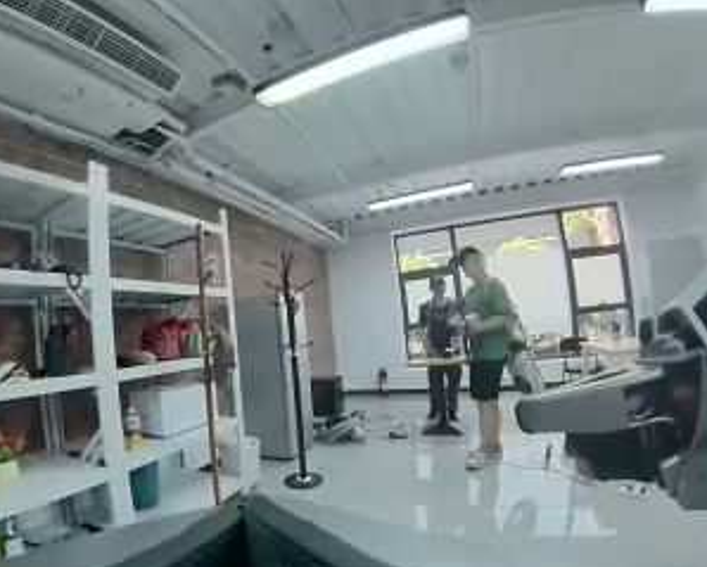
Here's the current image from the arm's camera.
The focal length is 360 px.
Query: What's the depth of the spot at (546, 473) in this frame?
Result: 2.41 m
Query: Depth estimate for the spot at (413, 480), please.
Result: 2.42 m
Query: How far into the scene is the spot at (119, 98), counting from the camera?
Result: 1.64 m
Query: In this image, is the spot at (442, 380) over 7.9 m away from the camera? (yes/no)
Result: No
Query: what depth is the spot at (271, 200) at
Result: 3.52 m
